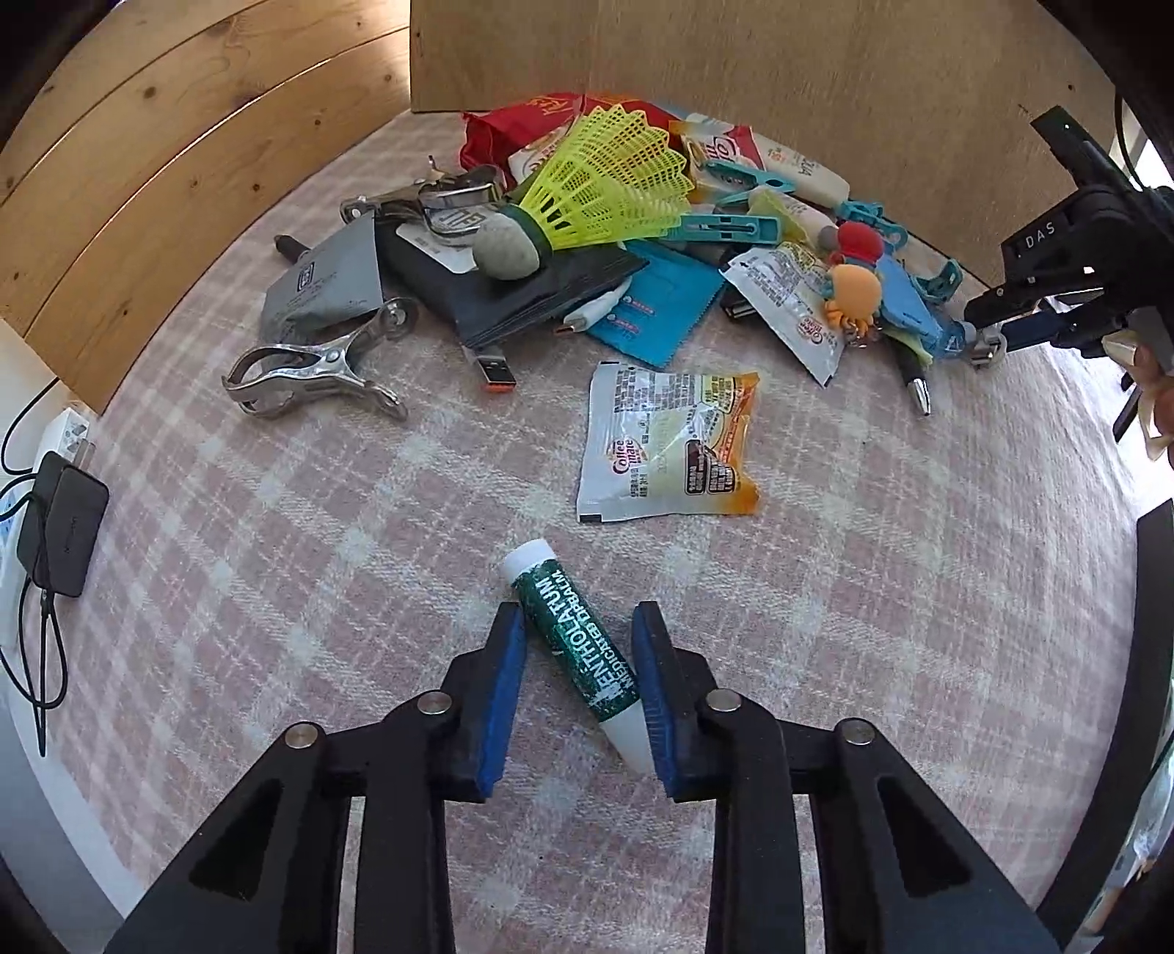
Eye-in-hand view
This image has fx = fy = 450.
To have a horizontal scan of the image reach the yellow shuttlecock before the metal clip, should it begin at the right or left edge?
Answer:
Right
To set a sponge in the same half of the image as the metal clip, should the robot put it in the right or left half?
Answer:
Left
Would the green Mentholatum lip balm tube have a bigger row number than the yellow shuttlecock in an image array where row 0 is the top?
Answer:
Yes
